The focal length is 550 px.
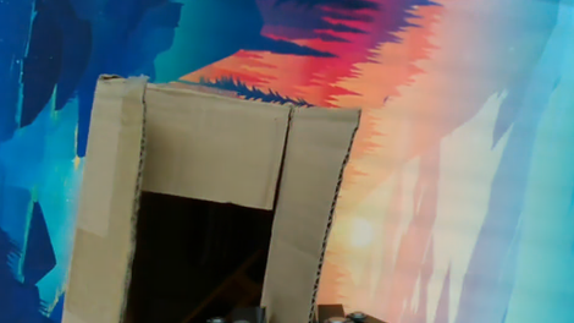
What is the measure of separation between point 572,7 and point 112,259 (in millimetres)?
373

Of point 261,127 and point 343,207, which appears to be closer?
point 261,127

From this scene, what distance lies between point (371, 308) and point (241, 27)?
244 millimetres

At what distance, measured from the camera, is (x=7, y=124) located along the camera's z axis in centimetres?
45.7

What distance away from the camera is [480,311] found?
16.68 inches

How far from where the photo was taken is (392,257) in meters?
0.429

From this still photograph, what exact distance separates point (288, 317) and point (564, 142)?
28.9 centimetres

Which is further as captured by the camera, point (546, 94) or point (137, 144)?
point (546, 94)

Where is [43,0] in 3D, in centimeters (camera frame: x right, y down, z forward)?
(-19.7, -13.0, 45.4)

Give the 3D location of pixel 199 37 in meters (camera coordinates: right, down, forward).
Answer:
(-0.069, -0.098, 0.442)

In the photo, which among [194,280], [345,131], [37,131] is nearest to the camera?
[345,131]

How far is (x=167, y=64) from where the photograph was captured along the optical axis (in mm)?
444

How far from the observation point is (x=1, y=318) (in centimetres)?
45.6

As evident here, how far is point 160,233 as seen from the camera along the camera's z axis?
421mm

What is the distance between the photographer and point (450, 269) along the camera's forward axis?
425 mm

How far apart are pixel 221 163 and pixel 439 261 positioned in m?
0.241

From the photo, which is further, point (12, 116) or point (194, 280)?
point (12, 116)

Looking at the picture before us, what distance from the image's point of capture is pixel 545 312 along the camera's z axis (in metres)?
0.420

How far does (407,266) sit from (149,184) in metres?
0.243

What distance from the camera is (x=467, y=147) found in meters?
0.424

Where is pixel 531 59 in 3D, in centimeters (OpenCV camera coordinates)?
(18.6, -7.7, 41.9)

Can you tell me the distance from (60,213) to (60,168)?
0.121 ft

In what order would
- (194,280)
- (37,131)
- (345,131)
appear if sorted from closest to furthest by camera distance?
(345,131)
(194,280)
(37,131)
